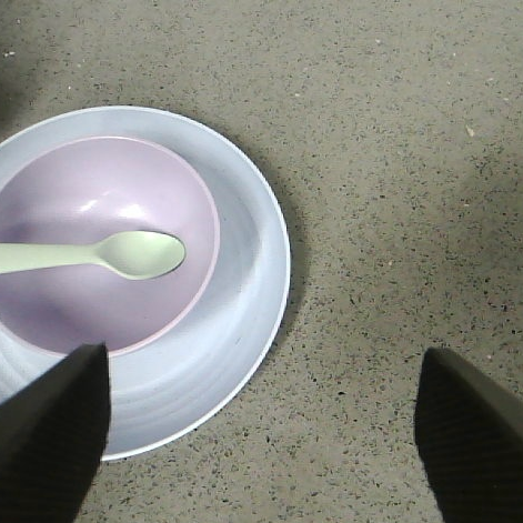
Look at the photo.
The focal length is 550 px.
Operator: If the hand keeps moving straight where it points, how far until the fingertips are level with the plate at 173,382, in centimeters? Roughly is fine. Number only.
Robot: 17
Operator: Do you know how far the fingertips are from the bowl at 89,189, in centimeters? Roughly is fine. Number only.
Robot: 26
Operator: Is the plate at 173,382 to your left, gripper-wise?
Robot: yes
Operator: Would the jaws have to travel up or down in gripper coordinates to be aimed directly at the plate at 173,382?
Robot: down
